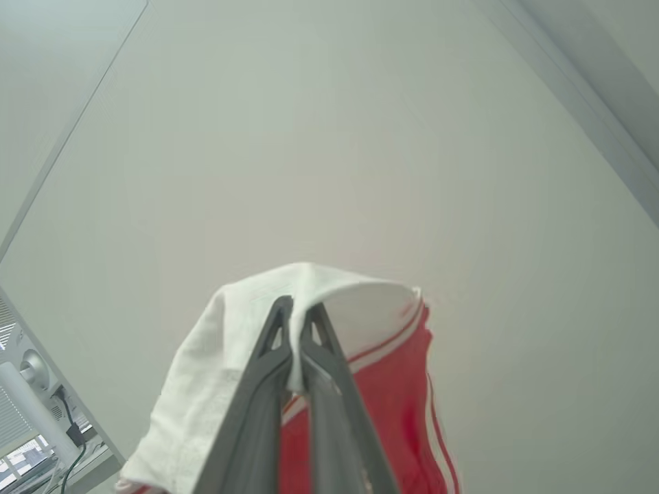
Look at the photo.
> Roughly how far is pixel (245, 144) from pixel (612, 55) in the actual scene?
37.5 cm
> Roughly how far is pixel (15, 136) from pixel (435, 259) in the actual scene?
63.6 cm
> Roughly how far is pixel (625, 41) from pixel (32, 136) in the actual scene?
73.0 cm
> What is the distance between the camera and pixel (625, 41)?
32.5 cm
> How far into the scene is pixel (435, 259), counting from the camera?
41.0 cm
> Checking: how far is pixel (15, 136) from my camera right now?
46.4 cm
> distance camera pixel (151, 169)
43.3 cm
